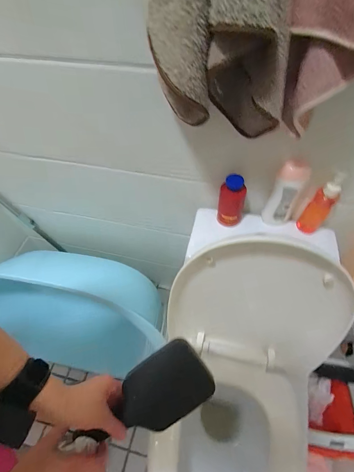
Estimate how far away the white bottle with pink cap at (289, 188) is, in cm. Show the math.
Endpoints: (301, 162), (269, 224)
Actual size ≈ 15.2 cm
Size in the image = √((301 − 269)² + (224 − 162)²) = 70 px
Focal length ≈ 250 px
Depth = focal length × actual size / size in the image = 250 × 15.2 / 70 = 54.3 cm
